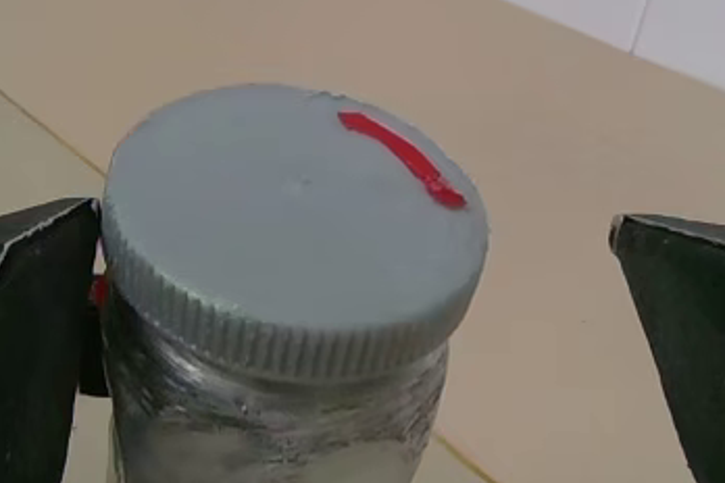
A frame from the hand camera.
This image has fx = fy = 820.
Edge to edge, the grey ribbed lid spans 1.6 inches.
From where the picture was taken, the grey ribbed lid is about 3.3 inches away.
